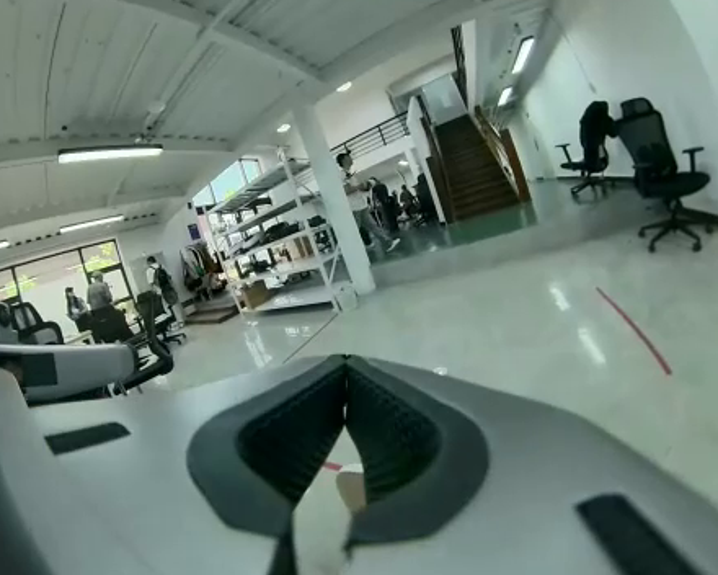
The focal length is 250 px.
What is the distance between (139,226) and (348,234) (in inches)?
204.58

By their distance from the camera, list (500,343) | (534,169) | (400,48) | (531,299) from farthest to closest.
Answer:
1. (534,169)
2. (400,48)
3. (531,299)
4. (500,343)

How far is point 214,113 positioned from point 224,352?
2.97 m

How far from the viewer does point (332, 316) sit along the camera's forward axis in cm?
276.3

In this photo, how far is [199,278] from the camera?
17.476 feet

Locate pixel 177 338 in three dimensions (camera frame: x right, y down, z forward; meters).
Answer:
(-3.072, 0.995, 3.652)

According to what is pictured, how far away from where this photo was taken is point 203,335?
3.61 m

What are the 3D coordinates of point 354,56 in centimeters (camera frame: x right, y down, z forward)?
(-1.6, -255.6, 200.8)

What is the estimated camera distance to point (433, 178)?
3922 mm

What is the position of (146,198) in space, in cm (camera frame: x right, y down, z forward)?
(-401.0, -150.3, 347.6)

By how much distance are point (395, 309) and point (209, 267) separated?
5.08 metres

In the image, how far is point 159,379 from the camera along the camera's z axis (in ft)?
7.63

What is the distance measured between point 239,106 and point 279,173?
108.8 cm

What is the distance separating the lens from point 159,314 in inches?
141.50

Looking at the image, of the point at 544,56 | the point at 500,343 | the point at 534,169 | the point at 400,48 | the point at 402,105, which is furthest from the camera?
the point at 402,105

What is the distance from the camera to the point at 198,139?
268.6 cm

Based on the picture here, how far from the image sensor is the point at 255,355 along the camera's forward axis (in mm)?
2364

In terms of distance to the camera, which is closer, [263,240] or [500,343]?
[500,343]

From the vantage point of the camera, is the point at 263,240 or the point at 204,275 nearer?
the point at 263,240

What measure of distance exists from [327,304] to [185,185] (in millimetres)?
3963

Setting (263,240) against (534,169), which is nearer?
(263,240)

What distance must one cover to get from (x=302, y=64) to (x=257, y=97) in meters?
0.79

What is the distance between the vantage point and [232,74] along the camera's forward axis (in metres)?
1.76
